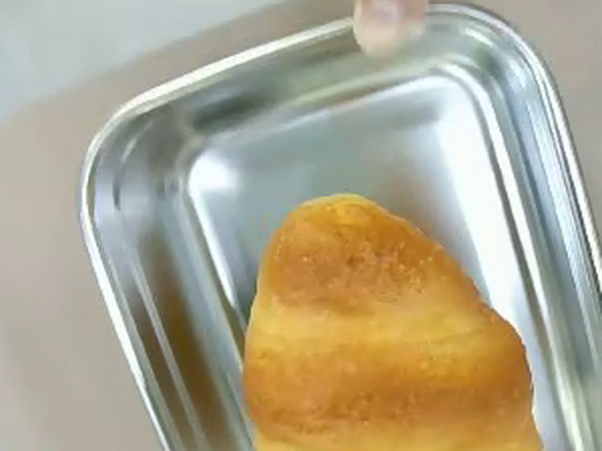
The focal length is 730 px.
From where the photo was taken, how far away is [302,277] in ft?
0.359

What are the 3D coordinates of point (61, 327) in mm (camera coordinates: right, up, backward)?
(-90, -36, -259)

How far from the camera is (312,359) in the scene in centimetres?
10.6

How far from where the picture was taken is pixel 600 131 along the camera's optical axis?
21.3 centimetres

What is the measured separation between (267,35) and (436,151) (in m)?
0.067

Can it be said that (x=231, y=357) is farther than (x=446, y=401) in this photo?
Yes

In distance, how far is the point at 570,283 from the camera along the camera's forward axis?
0.628ft

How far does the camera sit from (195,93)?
0.609 feet

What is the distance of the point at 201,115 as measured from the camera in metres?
0.207

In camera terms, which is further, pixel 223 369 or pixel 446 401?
pixel 223 369

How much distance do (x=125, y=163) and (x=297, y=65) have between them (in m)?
0.054

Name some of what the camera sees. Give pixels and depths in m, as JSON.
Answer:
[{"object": "container", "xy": [492, 185], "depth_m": 0.215}, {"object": "bread", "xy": [392, 411], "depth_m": 0.103}]

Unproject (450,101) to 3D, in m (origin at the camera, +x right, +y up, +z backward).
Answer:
(0.044, 0.038, -0.213)

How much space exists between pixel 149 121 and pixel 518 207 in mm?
110

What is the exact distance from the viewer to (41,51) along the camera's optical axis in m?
1.210

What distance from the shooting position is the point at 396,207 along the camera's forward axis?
223 mm

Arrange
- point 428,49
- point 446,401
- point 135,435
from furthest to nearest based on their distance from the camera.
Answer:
1. point 135,435
2. point 428,49
3. point 446,401
